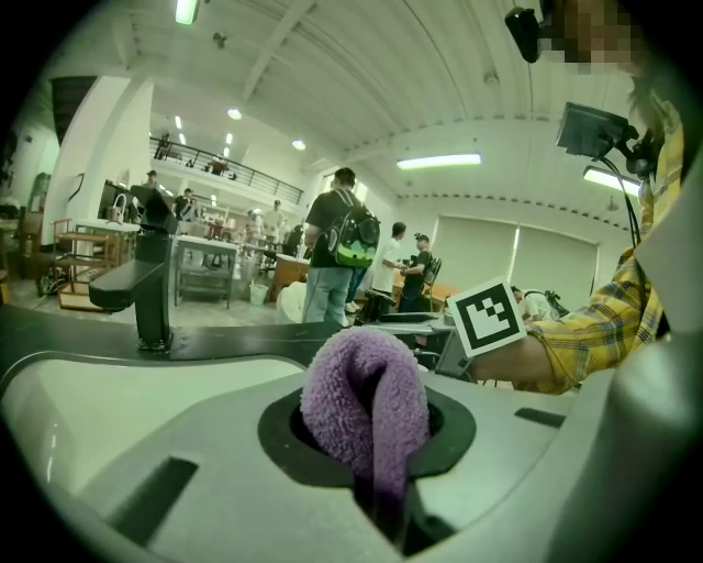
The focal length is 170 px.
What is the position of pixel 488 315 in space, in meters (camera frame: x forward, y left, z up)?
(0.149, -0.137, -0.035)

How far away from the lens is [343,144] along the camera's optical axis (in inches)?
98.00

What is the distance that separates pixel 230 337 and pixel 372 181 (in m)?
3.96

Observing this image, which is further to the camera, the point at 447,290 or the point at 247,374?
the point at 447,290

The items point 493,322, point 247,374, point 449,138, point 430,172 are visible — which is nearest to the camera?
point 493,322

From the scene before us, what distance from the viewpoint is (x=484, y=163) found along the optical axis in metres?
1.86

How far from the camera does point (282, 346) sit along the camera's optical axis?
0.28 meters

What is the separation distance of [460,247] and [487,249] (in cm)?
56.8

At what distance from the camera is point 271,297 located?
7.973ft

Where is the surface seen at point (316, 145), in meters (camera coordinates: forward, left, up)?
(2.301, 0.703, 2.301)

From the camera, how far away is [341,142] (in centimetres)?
242.8

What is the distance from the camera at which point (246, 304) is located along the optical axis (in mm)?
2086

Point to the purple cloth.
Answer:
(364, 409)

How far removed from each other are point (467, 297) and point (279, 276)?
2.43 meters

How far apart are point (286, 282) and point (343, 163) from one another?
2419 mm

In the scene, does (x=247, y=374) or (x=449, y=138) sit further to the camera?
(x=449, y=138)

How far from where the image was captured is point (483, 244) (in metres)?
3.01

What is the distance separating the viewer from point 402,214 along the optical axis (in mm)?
4100
